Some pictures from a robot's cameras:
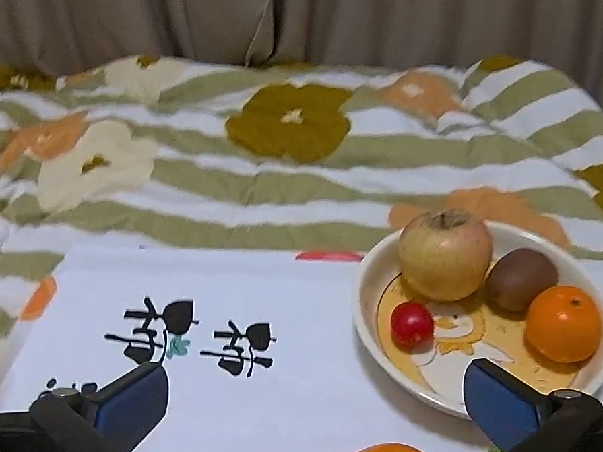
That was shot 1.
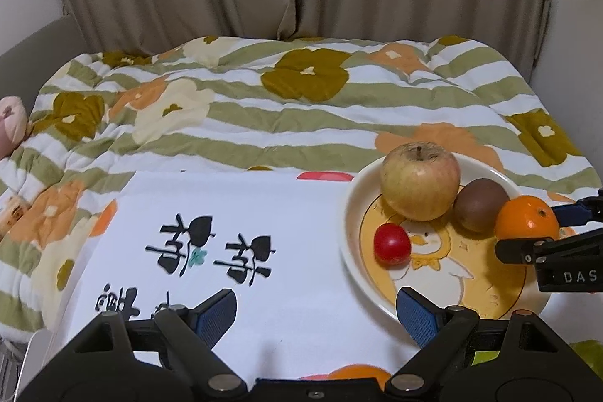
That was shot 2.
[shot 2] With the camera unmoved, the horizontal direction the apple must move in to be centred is left.
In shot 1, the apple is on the right.
